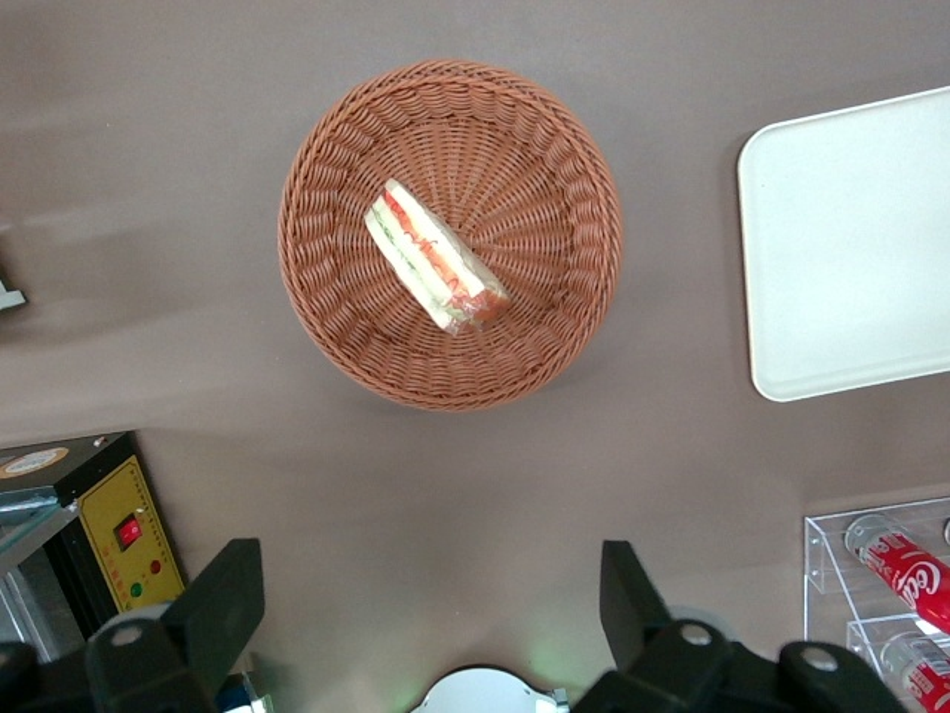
Measured from the gripper fingertips, where does the sandwich sit? Use centimetres and the camera axes x right, y down, z forward, and give x, y, z. (-2.3, -12.2, 28.2)
